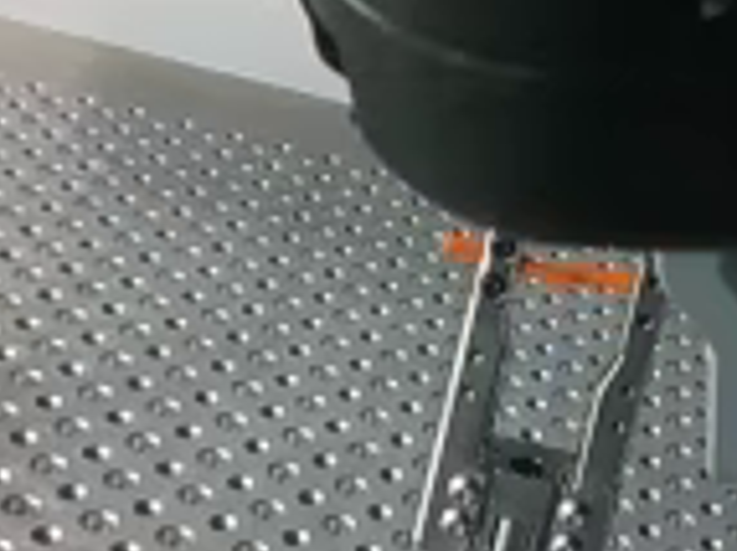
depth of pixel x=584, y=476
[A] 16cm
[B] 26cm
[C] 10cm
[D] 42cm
B
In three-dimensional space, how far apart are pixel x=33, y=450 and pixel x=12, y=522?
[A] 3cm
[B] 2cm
A
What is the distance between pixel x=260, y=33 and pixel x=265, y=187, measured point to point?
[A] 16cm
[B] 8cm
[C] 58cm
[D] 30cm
C
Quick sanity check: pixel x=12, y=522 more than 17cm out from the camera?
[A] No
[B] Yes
B
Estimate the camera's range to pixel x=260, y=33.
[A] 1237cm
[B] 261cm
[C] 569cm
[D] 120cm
D
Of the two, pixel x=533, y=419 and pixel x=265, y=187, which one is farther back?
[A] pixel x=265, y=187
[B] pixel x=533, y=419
A
